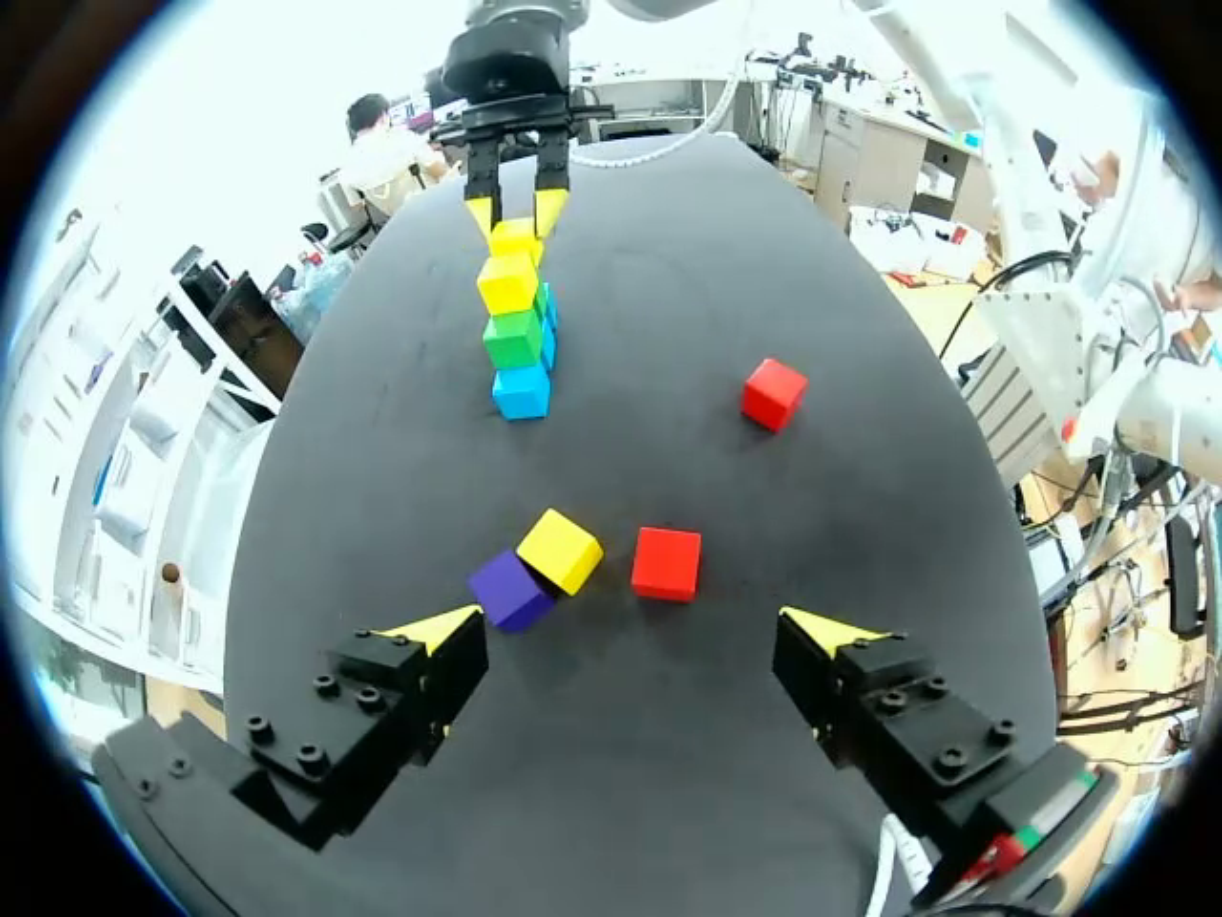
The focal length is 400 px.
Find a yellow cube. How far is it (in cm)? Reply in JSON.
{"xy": [562, 553], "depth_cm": 19.4}
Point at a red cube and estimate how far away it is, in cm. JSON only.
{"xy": [669, 554], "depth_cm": 19.0}
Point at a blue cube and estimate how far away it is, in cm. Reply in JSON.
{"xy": [520, 390], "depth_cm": 25.1}
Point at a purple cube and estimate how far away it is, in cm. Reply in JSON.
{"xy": [503, 583], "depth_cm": 18.9}
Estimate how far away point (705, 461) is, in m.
0.245
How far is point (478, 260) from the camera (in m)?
0.402
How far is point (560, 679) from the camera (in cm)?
19.0
